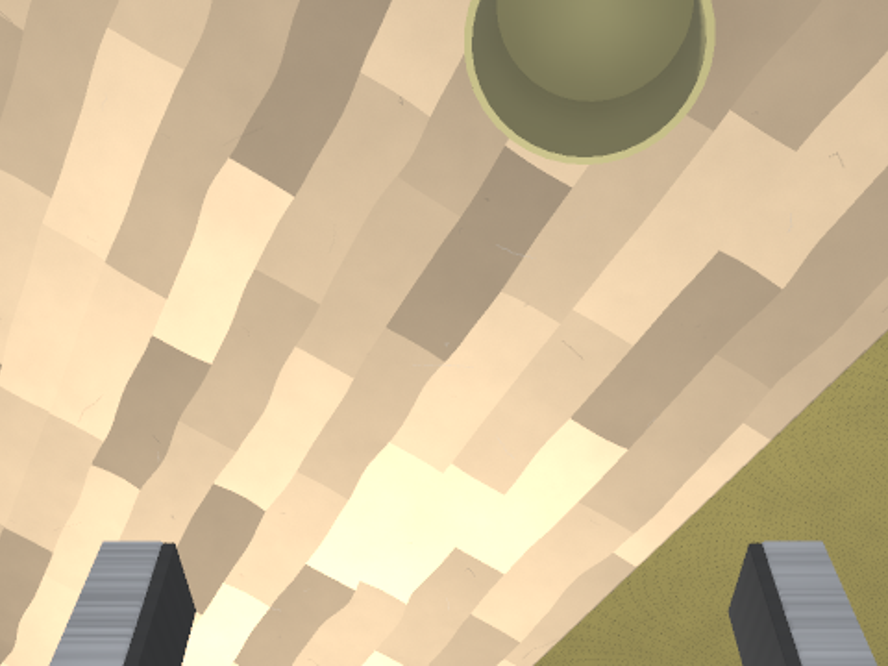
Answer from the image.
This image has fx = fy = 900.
the depth at the mug?
About 0.402 metres
Which direction, left or right, aligns the end effector with the mug?
Right
Looking at the image, is the point at (235, 13) situated on the gripper's left or right?
Left
